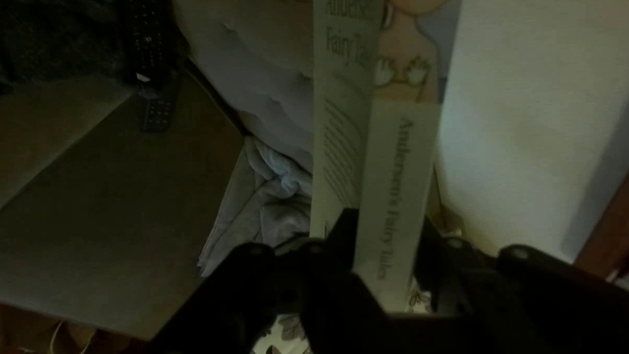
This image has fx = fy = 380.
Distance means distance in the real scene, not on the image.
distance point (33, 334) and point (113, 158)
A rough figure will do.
549 mm
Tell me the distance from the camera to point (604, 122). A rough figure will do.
382 mm
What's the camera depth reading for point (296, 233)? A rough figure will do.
925 mm
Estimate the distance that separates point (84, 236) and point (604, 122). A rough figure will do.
818 mm
